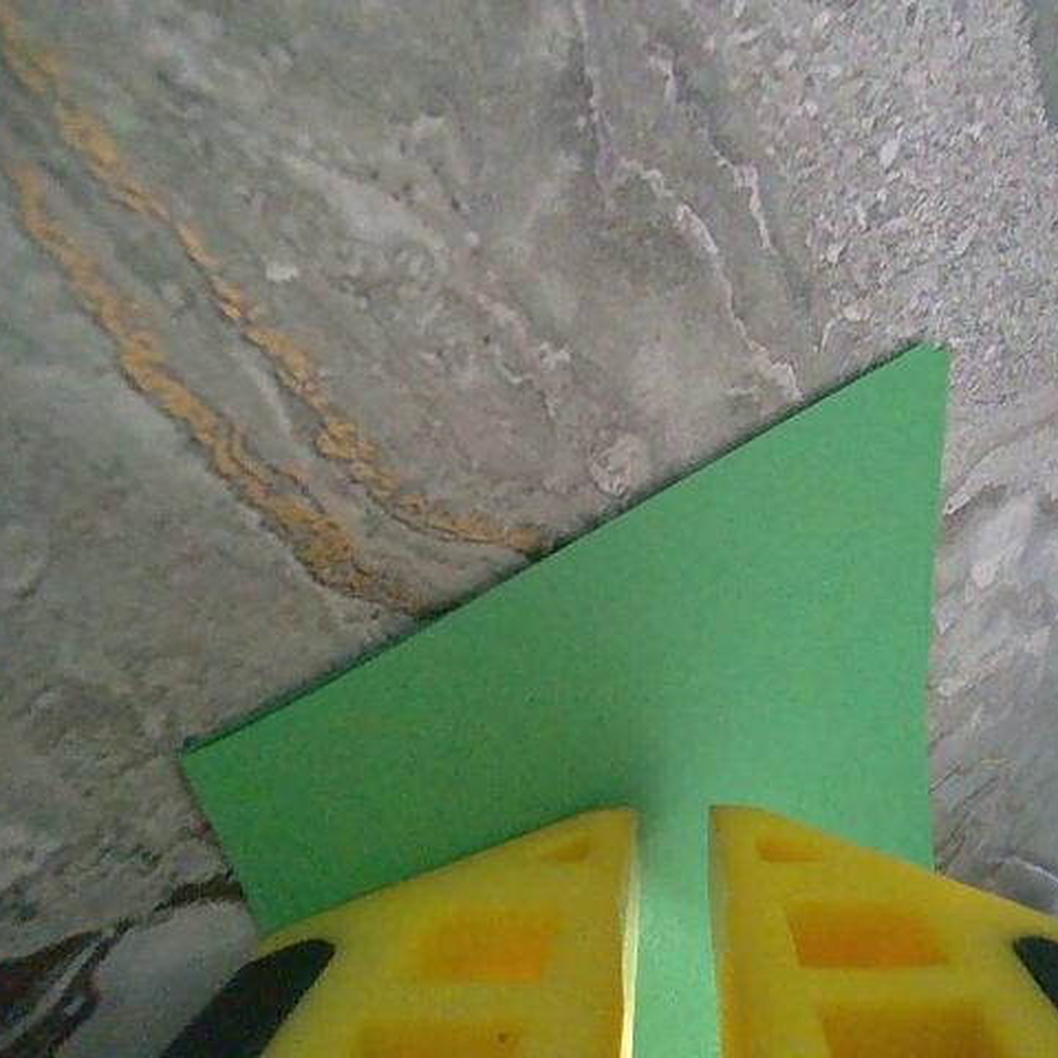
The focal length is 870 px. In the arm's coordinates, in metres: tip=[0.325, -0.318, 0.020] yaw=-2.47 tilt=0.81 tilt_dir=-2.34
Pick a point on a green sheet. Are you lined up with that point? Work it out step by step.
Green sheet: at (721, 649)
Going straight down, the gripper lands at: (642, 838)
Error right in the image: about 0.014 m
Error up in the image: about 0.019 m
Image right, in the arm's axes = (cos(yaw), sin(yaw)) = (cos(-2.47), sin(-2.47)) = (-0.783, -0.622)
Image up, in the arm's axes = (-sin(yaw), cos(yaw)) = (0.622, -0.783)
Move = error right * image right + error up * image up = 0.014 * (-0.783, -0.622) + 0.019 * (0.622, -0.783) = (0.001, -0.024) m
New position = tip + move = (0.325, -0.318) + (0.001, -0.024) = (0.326, -0.342) m
Distance to move = sqrt(0.001^2 + (-0.024)^2) = 0.024 m
Lined up (within 0.02 m)? 0.024 >= 0.02, so no
